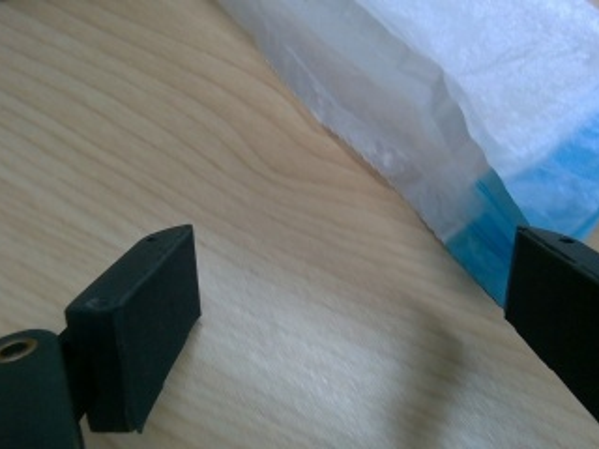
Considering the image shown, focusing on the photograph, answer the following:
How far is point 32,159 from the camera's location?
124 millimetres

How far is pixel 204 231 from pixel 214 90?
60mm

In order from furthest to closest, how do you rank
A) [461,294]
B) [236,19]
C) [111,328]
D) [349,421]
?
1. [236,19]
2. [461,294]
3. [349,421]
4. [111,328]

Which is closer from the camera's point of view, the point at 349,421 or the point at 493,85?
the point at 349,421

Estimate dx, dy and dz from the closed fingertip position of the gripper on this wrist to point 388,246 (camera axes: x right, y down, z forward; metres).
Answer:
(0.015, 0.000, 0.016)

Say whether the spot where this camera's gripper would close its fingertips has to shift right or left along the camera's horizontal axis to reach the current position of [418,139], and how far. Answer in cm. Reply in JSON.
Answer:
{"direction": "right", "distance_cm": 2.6}

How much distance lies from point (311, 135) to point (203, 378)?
3.52 inches

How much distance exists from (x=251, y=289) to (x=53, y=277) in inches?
1.99

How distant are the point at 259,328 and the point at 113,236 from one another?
0.048 meters

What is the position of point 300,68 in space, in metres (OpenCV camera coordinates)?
(0.001, -0.062, 0.160)

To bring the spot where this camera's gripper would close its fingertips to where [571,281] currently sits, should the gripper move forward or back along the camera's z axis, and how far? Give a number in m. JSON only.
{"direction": "back", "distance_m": 0.038}

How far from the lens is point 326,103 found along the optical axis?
0.154 meters

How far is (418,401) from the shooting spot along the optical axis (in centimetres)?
10.5

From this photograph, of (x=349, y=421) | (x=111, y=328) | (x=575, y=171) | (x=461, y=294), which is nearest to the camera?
(x=111, y=328)

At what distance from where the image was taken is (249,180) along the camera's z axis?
133 mm

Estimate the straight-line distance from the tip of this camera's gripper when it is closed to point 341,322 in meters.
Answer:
0.021

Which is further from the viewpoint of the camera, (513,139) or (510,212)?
(513,139)

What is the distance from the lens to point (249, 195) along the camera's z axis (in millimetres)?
130

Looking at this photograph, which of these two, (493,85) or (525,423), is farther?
(493,85)

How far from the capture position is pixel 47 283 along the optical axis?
10.5 centimetres

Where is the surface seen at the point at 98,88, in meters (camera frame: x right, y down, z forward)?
(-0.069, -0.047, 0.143)

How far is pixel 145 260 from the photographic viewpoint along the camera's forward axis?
7.6cm

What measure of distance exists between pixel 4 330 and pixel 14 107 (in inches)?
2.95

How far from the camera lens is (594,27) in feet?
0.742

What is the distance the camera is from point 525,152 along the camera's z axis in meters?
0.154

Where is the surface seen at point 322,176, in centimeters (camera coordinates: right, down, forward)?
(0.8, -1.6, 13.9)

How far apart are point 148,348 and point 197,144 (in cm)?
8.2
